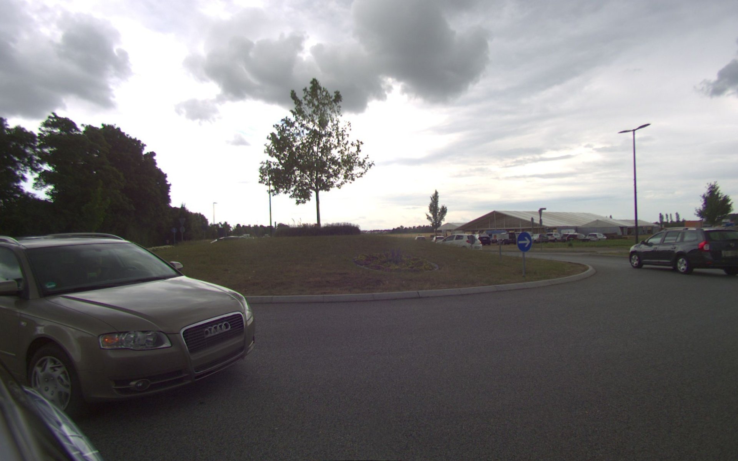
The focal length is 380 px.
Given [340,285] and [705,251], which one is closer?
[340,285]

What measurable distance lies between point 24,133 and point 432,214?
129 feet

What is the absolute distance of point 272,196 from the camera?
18.8 metres

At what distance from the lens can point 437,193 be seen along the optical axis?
126ft

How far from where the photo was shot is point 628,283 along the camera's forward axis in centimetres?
1004

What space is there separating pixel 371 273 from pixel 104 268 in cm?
656

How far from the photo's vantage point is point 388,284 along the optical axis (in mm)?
9241

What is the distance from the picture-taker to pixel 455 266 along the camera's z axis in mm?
12300

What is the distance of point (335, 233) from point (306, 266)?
21.5 ft

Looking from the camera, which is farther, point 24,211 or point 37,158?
point 37,158

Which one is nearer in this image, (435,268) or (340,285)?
(340,285)

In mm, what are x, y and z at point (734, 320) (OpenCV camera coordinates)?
(5640, 1350, 5822)

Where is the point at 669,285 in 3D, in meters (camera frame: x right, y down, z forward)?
(7.86, 1.40, 9.83)

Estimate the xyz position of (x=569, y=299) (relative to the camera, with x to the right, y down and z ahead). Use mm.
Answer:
(4176, 1374, 7768)

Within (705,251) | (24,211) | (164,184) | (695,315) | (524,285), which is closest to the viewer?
(695,315)

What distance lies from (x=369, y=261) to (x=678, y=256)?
10408mm

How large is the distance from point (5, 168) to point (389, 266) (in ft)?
139

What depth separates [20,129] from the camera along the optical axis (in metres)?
36.8

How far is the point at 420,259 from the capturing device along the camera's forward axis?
12.8m

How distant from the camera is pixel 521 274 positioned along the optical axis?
38.6ft

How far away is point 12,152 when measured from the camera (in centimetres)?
3347

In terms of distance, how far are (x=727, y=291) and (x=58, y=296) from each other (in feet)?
42.2

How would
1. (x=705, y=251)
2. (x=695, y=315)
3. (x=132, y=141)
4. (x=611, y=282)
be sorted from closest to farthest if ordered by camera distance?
(x=695, y=315) → (x=611, y=282) → (x=705, y=251) → (x=132, y=141)
